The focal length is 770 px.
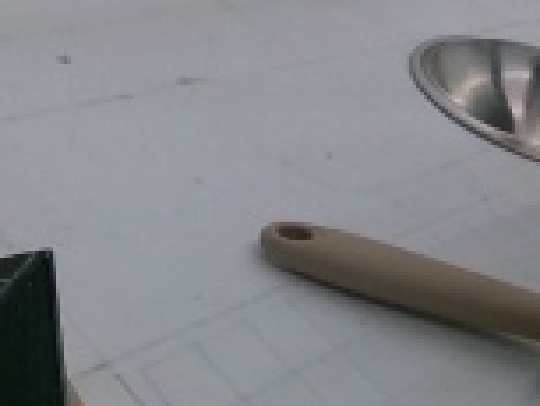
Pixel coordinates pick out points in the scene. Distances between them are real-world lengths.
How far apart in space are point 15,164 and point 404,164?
164 mm

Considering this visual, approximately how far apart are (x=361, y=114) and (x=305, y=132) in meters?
0.041

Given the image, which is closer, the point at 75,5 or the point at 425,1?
the point at 75,5

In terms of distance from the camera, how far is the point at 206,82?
1.193 ft

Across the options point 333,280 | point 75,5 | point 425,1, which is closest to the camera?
point 333,280

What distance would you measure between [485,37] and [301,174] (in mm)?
242

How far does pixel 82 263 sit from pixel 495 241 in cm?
16.4

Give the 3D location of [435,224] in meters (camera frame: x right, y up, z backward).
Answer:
(0.068, -0.009, -0.311)

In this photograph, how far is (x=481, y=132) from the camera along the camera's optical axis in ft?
1.252

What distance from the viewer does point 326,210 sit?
0.989 ft

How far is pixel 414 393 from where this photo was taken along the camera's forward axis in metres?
0.232

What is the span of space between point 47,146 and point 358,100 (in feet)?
0.523

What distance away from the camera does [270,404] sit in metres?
0.217

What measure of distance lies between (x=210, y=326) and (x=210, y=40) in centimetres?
20.6

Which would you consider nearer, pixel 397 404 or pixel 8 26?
pixel 397 404

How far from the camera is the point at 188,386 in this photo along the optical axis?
0.215m

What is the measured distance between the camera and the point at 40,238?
0.832ft

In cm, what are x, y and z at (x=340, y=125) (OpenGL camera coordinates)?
(3.3, 3.6, -36.1)

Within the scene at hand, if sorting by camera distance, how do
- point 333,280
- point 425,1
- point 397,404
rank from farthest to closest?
point 425,1
point 333,280
point 397,404

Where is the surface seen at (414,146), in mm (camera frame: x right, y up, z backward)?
(68, 26, -360)

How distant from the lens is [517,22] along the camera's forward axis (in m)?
0.538

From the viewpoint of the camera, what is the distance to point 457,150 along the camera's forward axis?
0.365m
